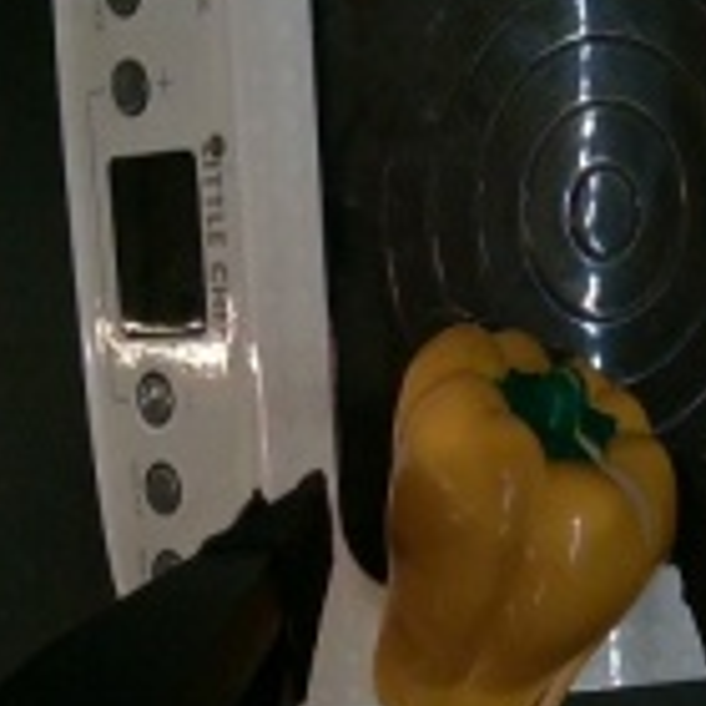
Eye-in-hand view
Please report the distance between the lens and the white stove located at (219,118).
16.3 cm

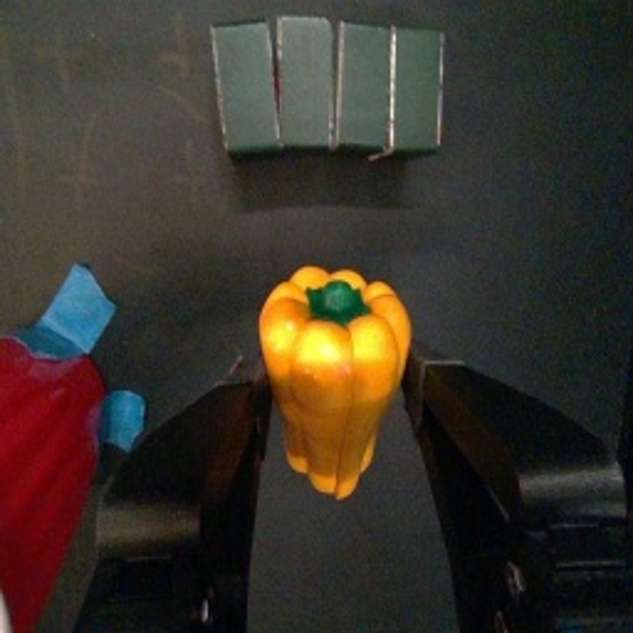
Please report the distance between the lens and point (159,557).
7.0 cm

